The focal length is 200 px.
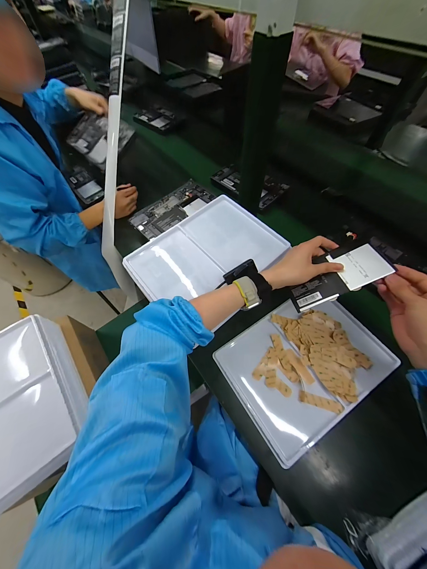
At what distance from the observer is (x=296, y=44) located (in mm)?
1219

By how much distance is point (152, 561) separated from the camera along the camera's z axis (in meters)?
0.13

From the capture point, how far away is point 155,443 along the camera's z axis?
210mm

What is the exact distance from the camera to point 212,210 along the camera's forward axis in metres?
0.54

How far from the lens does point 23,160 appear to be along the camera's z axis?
52.3cm

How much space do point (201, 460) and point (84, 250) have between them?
32.23 inches

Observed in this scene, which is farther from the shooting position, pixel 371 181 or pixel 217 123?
pixel 217 123

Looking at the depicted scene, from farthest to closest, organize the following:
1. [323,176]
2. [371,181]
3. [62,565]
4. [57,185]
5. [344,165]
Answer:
[344,165], [371,181], [323,176], [57,185], [62,565]

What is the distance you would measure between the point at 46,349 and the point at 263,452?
0.52 metres

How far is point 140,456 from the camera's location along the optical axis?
0.646ft

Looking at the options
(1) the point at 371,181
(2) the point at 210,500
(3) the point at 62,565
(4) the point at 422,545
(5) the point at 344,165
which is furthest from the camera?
(5) the point at 344,165

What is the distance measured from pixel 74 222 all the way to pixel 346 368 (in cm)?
83.8

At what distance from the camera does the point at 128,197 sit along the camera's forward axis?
2.241 ft

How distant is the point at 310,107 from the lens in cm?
104.2

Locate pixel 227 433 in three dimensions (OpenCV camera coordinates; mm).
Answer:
(32, 342, 468)

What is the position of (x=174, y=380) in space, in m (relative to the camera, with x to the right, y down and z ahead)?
(-0.054, 0.132, 0.281)

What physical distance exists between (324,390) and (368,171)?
3.220 feet

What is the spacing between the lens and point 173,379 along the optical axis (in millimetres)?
280

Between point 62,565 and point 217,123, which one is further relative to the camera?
point 217,123

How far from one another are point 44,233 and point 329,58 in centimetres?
179.6

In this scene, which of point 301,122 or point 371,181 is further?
point 301,122

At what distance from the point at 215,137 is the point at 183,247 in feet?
3.23

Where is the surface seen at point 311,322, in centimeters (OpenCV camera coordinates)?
(23.4, 9.0, 48.5)
